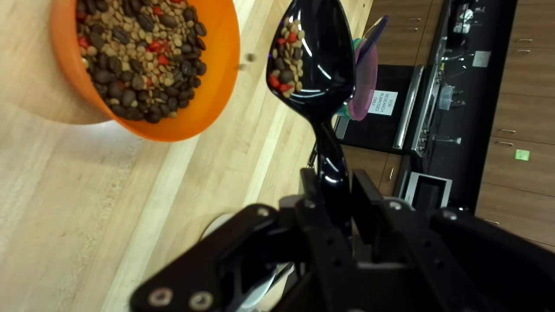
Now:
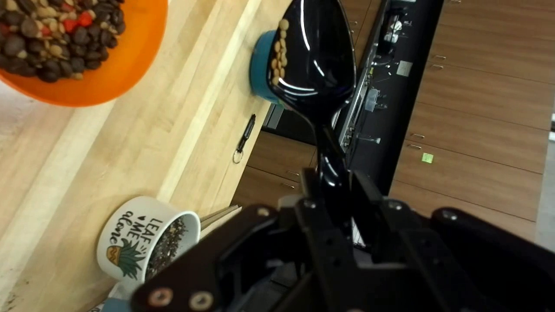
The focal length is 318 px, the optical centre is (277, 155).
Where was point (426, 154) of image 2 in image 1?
[519, 151]
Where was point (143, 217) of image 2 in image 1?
hidden
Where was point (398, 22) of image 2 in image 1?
[468, 11]
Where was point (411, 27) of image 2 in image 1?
[484, 13]
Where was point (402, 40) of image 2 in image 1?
[475, 28]
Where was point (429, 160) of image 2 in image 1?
[525, 157]
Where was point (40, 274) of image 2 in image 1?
hidden
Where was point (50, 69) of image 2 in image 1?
[154, 113]
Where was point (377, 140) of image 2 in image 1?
[457, 140]
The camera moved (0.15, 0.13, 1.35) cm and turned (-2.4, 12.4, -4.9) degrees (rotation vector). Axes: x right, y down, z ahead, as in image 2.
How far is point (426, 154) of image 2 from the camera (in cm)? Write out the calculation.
In image 1: (519, 151)
Lens distortion: small
Without the rotation = (519, 151) rotated by (2.4, -12.4, 4.9) degrees = (425, 154)
Shift in x = 425 − 426 = -1 px, too small to triangulate
Estimated depth ≈ 202.9 cm
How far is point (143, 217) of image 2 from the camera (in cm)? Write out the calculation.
In image 1: hidden, so can't triangulate
Estimated depth ≈ 27.4 cm
